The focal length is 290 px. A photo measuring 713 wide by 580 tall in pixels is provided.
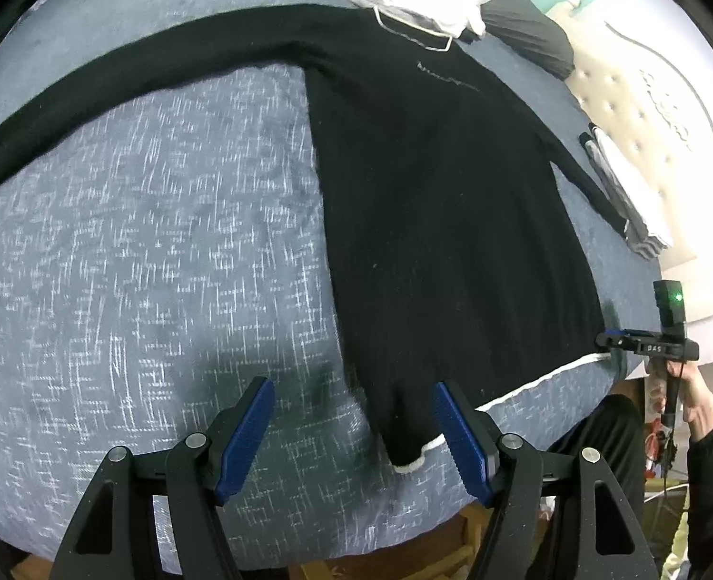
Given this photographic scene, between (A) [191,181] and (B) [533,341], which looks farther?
(B) [533,341]

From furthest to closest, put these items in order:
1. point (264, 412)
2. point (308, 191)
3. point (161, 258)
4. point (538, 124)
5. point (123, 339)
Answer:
point (538, 124)
point (308, 191)
point (161, 258)
point (123, 339)
point (264, 412)

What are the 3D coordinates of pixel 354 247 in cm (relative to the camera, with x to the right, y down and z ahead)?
(-0.1, -3.0, 20.6)

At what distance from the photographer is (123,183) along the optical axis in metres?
0.148

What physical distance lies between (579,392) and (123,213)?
0.483 metres

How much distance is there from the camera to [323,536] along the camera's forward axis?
0.131m

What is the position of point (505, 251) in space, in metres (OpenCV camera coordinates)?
(0.156, -0.042, 0.278)

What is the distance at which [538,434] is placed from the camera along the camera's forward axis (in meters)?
0.227

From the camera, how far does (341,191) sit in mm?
217

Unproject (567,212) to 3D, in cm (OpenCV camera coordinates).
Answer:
(37.6, -14.2, 41.1)

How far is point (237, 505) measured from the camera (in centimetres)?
11.9

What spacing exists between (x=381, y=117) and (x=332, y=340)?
22.3cm

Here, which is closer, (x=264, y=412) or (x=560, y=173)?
(x=264, y=412)

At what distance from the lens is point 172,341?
13.7 cm

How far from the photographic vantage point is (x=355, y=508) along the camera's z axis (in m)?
0.146

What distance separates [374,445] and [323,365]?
0.201ft

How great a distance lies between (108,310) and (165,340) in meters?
0.042

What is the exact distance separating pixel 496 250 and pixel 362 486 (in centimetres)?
24.4

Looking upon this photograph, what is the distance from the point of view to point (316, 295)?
7.21 inches

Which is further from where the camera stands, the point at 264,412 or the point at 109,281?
the point at 109,281

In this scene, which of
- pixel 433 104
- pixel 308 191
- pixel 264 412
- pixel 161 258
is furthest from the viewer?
pixel 433 104

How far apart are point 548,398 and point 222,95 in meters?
0.426

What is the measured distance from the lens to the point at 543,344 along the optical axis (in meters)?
0.260
